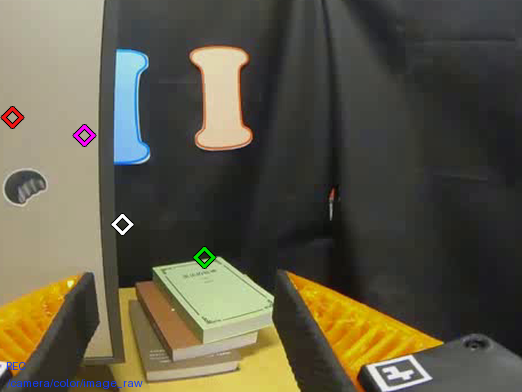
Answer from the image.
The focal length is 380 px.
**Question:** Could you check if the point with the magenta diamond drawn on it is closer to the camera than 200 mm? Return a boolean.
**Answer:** false

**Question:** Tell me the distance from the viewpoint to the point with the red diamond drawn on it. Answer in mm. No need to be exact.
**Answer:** 297

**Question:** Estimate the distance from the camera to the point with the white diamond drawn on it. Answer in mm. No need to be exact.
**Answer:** 1002

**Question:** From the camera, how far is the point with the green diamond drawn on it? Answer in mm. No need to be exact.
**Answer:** 1112

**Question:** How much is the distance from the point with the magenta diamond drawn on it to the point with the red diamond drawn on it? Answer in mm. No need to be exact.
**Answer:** 79

